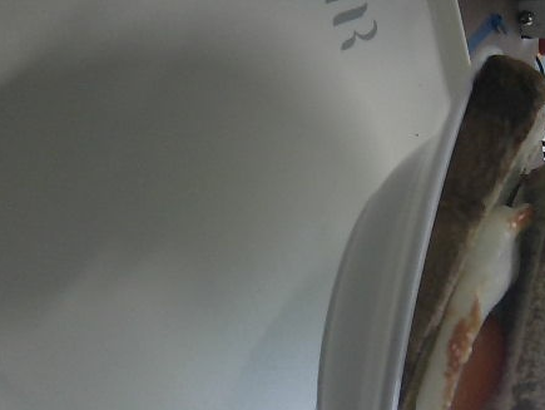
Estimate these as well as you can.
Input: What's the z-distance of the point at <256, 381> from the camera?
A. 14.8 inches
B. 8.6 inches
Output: B
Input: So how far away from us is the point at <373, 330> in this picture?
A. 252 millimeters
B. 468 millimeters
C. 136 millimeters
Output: C
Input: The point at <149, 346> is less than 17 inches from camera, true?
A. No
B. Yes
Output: B
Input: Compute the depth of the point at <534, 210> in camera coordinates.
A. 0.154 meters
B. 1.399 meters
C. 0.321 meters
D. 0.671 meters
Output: A
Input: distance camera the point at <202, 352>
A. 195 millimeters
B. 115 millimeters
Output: A
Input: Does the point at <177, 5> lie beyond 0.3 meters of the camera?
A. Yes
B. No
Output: B
